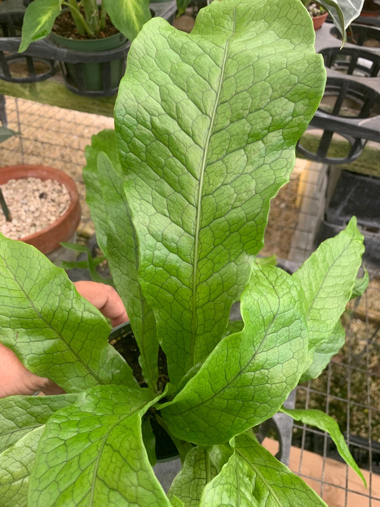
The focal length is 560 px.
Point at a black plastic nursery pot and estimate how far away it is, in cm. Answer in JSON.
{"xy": [131, 358], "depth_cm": 55.0}
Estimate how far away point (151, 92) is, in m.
0.377
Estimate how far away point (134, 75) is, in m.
0.375
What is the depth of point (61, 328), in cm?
43.3
